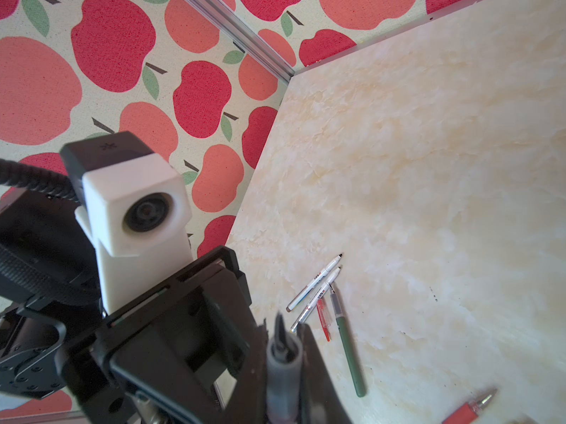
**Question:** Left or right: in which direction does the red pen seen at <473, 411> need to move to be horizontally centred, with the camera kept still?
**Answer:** left

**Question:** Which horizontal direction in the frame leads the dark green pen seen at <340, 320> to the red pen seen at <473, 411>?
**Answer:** right

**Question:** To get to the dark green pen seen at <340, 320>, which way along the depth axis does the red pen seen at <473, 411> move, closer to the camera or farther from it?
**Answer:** farther

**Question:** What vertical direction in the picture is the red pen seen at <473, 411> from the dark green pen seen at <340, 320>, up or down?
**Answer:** down

